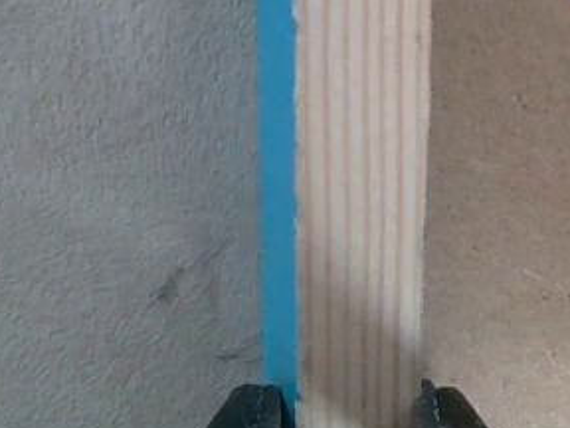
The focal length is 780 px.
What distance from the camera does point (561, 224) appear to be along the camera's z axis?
104 mm

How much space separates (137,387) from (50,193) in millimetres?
27

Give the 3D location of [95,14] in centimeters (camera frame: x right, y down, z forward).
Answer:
(-2.2, -2.3, 8.9)

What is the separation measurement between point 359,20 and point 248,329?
0.05 m

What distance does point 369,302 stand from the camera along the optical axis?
81 millimetres

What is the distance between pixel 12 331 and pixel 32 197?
17mm

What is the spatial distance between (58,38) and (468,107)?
51 mm

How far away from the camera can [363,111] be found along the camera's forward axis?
3.02 inches

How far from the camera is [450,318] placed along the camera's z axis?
4.13 inches

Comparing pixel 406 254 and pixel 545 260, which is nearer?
pixel 406 254

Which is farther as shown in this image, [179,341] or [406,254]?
[179,341]

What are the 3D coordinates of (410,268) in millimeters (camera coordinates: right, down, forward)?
(13, 6, 81)

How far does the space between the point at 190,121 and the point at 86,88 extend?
13 mm

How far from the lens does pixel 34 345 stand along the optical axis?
0.10 meters

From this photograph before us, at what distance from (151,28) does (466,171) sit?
0.04 metres

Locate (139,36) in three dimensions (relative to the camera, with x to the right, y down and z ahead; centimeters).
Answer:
(-1.7, -2.1, 9.1)

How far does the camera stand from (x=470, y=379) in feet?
0.35

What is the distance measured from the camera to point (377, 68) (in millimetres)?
76

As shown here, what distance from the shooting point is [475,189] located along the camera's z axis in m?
0.10

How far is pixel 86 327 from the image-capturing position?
3.87 inches
